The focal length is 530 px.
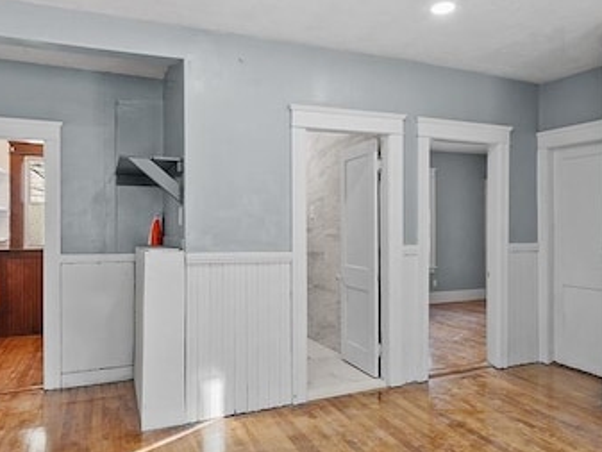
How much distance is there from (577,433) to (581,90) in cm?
286

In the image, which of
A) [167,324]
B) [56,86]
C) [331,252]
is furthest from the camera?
[331,252]

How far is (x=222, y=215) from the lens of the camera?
375cm

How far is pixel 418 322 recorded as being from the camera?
437 centimetres

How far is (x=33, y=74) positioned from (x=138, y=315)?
2.18 meters

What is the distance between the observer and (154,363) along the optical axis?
3.58m

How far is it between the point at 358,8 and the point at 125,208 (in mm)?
2660

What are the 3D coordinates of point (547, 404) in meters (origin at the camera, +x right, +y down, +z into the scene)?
(1.80, 1.30, 3.71)

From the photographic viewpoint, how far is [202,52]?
3.70m

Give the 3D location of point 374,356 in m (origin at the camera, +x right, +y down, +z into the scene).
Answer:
(0.63, 1.09, 4.41)

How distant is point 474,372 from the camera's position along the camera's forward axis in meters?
4.59

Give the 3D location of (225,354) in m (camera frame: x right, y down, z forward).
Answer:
(-0.51, 0.90, 3.76)

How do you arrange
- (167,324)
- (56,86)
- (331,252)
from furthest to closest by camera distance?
(331,252) → (56,86) → (167,324)

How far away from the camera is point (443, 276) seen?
8.58 m

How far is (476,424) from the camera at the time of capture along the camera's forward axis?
341cm

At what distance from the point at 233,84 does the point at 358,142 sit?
1.43 m

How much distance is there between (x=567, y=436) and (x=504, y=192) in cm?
222

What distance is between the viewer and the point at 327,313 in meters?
5.58

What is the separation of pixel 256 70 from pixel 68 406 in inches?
110

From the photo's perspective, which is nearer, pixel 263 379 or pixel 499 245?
pixel 263 379

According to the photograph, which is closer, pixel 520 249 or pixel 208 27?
pixel 208 27

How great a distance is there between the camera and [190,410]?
3.66 m

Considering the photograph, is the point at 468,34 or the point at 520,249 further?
the point at 520,249
